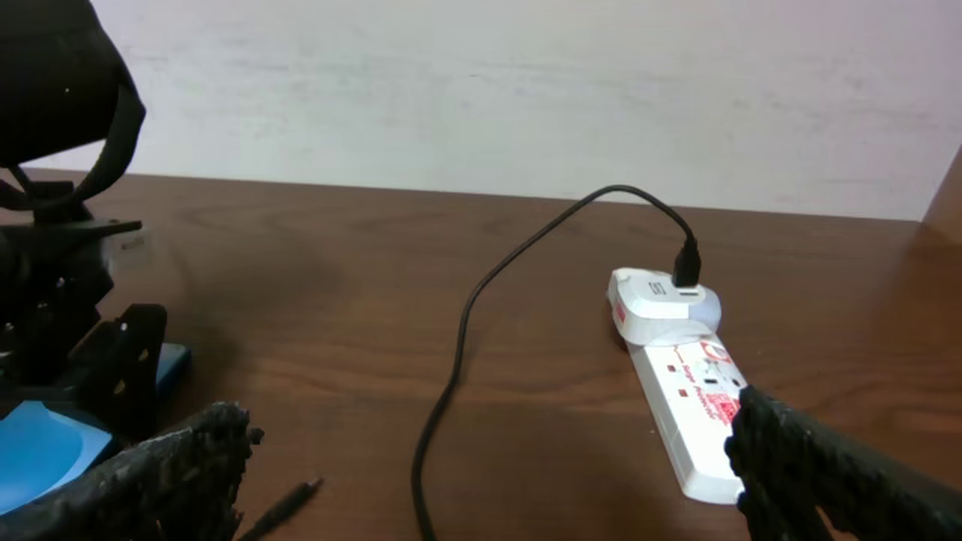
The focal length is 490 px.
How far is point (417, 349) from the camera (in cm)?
35.5
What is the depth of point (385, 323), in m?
0.38
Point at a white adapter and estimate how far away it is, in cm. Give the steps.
Location: (666, 316)
Edges: (646, 397), (733, 363)
Size in the image = √((733 − 646)² + (397 − 363)²) = 93 px
Actual size ≈ 6.1 cm
Distance from the camera = focal length × actual size / size in the image = 490 × 6.1 / 93 = 32.1 cm
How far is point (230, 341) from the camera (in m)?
0.35
